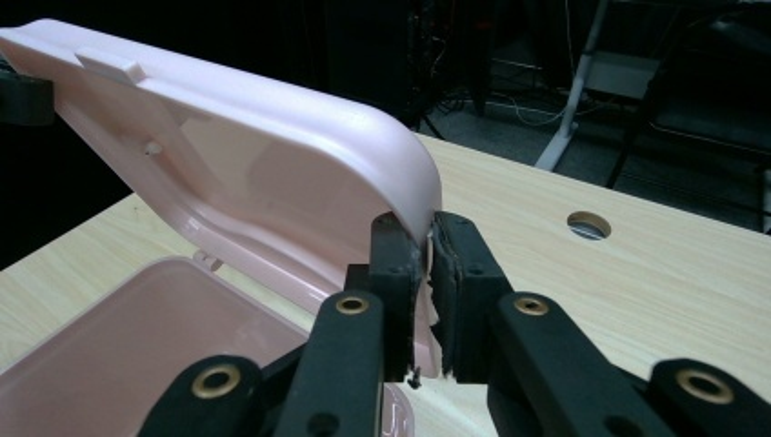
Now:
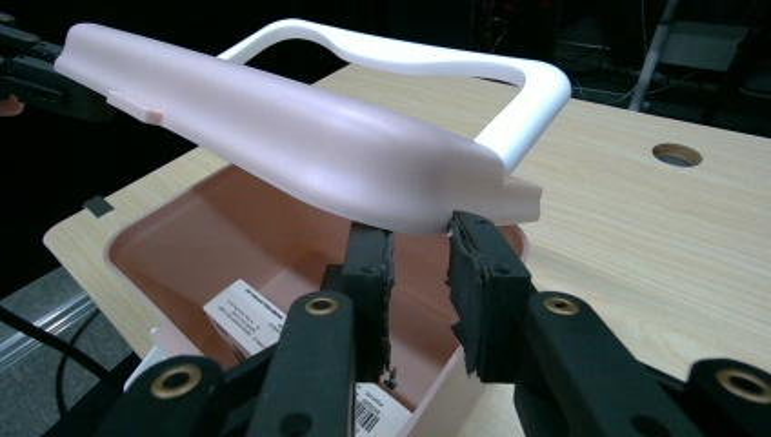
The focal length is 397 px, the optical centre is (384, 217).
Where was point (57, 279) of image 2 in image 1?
out of view
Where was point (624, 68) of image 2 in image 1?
[555, 88]
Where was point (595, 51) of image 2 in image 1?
[529, 71]
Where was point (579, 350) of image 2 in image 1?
on the gripper
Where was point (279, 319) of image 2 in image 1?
out of view
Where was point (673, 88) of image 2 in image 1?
[599, 109]
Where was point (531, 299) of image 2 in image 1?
on the gripper
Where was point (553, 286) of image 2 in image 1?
[467, 391]
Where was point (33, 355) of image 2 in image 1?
out of view
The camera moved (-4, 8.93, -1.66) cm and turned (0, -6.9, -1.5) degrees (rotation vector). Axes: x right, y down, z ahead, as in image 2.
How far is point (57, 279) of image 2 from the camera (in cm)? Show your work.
In image 1: out of view, so can't triangulate
Estimated depth ≈ 123.3 cm
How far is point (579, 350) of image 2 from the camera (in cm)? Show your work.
In image 1: it moves with the camera, so can't triangulate
Estimated depth ≈ 5.8 cm
